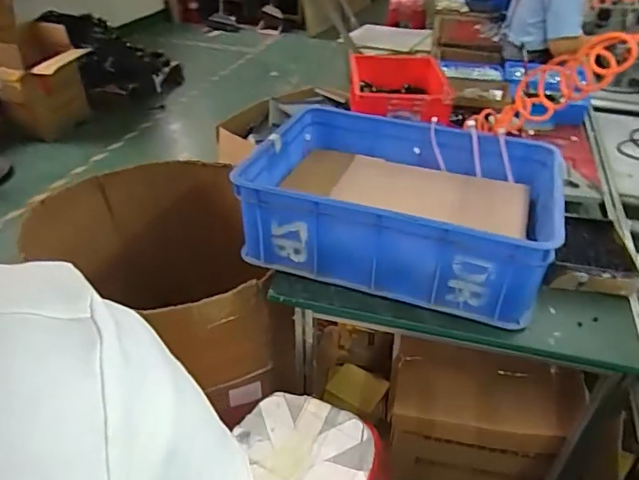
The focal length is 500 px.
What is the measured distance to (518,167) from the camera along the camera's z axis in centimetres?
112.1

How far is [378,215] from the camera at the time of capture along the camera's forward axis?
85.9 centimetres

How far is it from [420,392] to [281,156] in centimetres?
66.9

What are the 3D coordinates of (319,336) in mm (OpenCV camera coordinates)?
(1, 342, 1756)

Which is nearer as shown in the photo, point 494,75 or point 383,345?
point 383,345

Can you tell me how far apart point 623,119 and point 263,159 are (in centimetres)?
140.9

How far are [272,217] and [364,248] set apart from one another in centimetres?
18.6

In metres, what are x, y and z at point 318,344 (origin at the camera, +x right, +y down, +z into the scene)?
(-0.002, 0.365, 1.729)

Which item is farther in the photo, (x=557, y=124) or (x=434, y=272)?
(x=557, y=124)

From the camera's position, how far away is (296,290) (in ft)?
3.240

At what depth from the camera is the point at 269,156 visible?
1082 mm

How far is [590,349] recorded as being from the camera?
865 millimetres

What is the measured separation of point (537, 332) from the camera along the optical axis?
2.927ft

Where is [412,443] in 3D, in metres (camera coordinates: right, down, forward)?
(0.233, 0.509, 1.222)

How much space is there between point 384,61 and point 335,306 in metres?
1.071

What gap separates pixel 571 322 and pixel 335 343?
89.3 cm

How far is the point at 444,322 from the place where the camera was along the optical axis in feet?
3.025

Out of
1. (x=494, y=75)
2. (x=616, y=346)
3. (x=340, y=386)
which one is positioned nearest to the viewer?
(x=616, y=346)

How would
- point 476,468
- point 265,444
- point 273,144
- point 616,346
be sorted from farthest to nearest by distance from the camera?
point 476,468 > point 273,144 > point 265,444 > point 616,346

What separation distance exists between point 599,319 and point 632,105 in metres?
1.364

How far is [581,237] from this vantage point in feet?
3.567

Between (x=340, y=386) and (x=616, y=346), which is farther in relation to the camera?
(x=340, y=386)

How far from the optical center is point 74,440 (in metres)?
0.155
